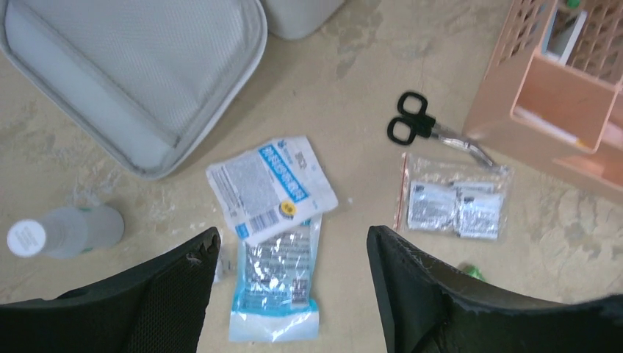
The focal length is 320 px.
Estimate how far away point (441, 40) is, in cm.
36.8
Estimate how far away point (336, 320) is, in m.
0.34
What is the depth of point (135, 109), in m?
0.31
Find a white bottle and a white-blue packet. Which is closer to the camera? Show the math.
White bottle: pixel (67, 232), depth ≈ 26.4 cm
White-blue packet: pixel (272, 184), depth ≈ 32.7 cm
Depths: 26.4 < 32.7
Closer: white bottle
